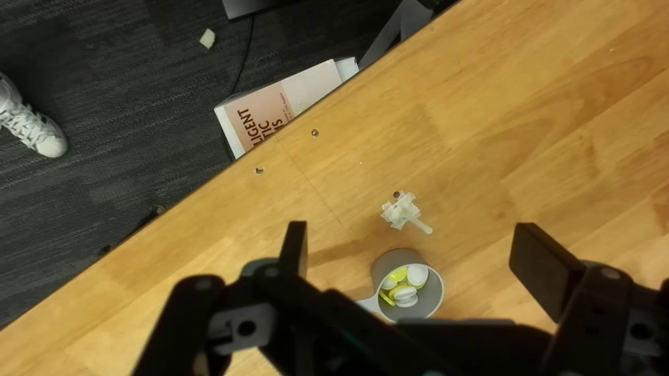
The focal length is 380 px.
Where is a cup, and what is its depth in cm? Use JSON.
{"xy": [400, 257], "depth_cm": 48.2}
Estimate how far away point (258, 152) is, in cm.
45.3
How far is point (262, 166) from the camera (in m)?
0.459
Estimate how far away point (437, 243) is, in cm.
52.2
